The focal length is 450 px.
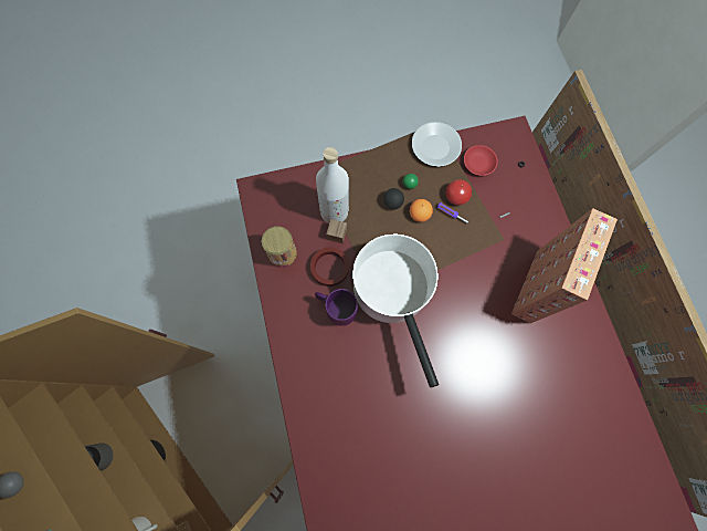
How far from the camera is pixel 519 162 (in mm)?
1265

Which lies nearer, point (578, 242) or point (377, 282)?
point (578, 242)

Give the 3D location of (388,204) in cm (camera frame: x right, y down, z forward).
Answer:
(9.2, -16.2, 118.9)

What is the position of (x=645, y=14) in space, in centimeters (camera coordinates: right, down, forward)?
(124.8, -106.8, 192.0)

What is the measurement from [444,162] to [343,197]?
0.357 metres

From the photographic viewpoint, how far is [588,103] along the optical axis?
1163 mm

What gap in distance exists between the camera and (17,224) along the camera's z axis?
2185 mm

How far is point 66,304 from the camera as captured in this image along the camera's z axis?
2077 millimetres

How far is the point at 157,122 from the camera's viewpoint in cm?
235.6

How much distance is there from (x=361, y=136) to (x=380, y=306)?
1433mm

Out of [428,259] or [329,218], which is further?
[329,218]

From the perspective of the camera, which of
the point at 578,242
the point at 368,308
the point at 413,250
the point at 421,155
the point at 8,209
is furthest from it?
the point at 8,209

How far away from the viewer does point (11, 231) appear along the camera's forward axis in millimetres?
2174

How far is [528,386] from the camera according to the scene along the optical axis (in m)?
1.100

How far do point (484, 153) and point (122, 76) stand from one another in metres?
2.115

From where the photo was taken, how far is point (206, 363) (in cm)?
201.1

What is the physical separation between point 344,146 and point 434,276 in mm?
1429
